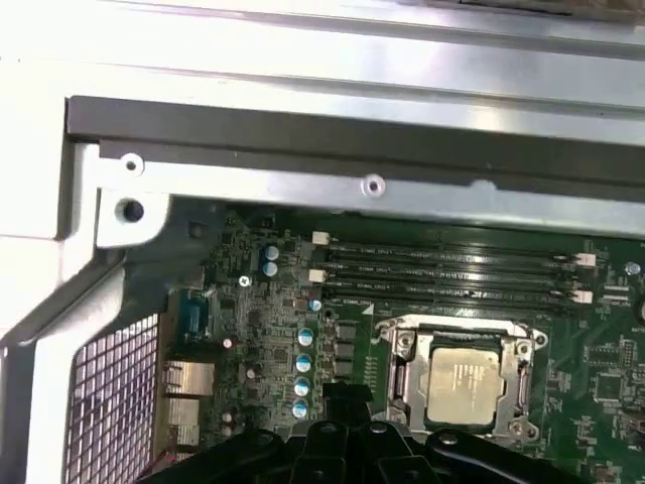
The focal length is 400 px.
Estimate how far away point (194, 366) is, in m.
0.20
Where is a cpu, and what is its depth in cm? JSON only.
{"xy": [464, 387], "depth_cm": 23.0}
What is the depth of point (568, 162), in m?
0.08
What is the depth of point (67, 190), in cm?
8.2
